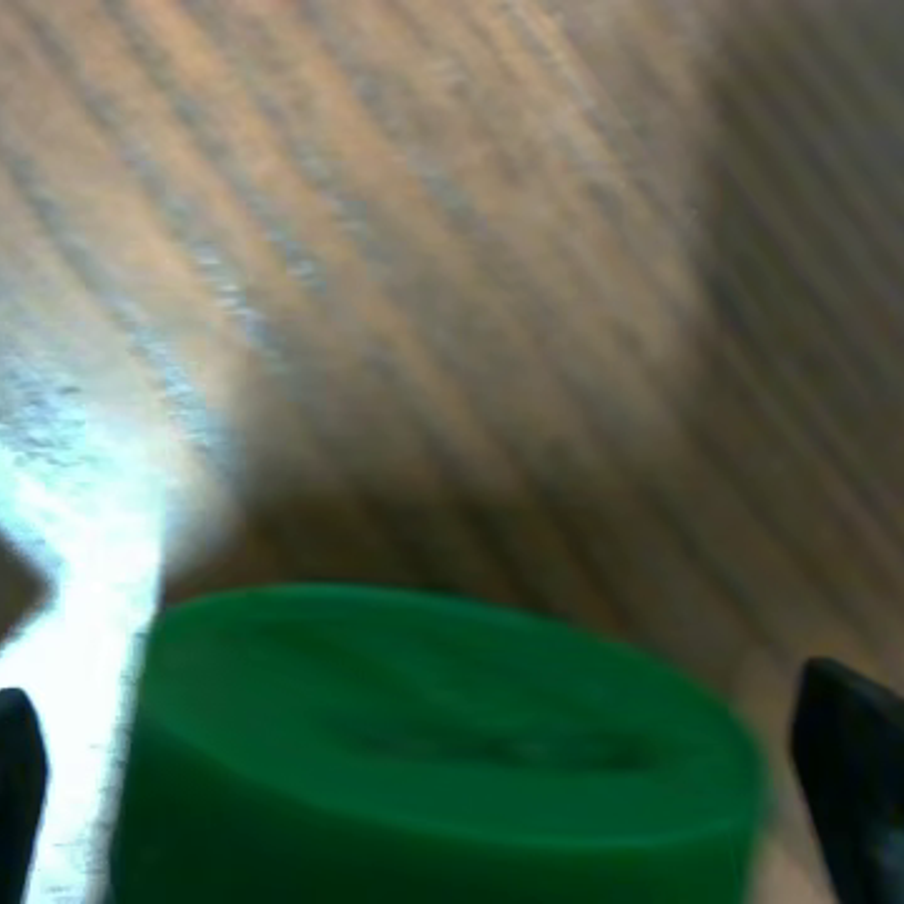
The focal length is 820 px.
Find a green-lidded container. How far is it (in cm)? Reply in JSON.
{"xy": [415, 749], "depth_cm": 10.8}
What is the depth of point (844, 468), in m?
0.126
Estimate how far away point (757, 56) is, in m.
0.119
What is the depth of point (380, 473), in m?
0.121
